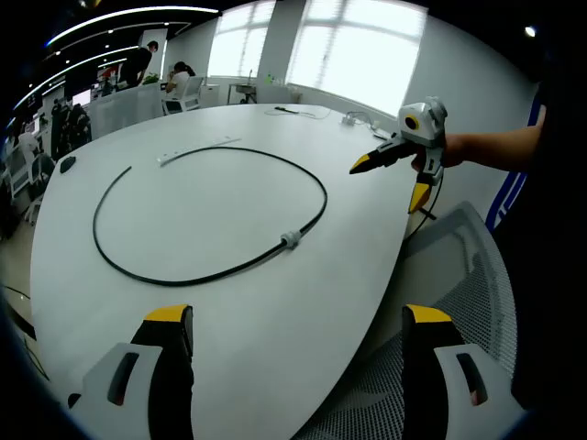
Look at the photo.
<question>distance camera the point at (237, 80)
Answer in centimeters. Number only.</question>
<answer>292.2</answer>
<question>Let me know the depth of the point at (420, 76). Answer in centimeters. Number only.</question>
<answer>136.5</answer>
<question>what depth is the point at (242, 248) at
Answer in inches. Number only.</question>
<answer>10.8</answer>
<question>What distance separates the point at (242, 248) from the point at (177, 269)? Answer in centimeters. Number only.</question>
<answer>10.1</answer>
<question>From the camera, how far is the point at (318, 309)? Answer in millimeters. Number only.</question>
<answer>228</answer>
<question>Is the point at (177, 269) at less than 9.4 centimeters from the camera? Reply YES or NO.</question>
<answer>NO</answer>
